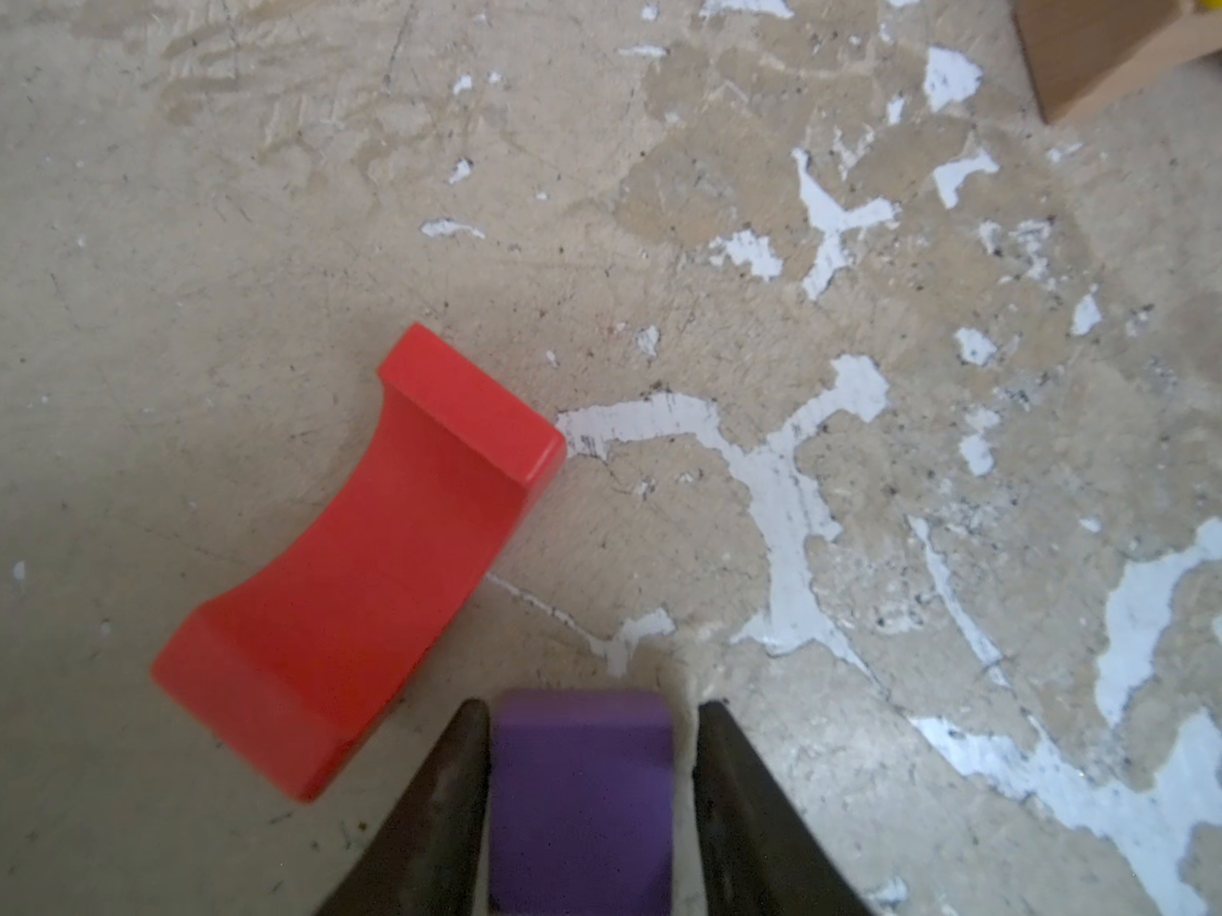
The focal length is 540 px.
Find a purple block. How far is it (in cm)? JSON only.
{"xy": [581, 798], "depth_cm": 8.8}
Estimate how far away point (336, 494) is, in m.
0.11
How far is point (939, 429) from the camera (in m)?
0.11
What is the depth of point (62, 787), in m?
0.10
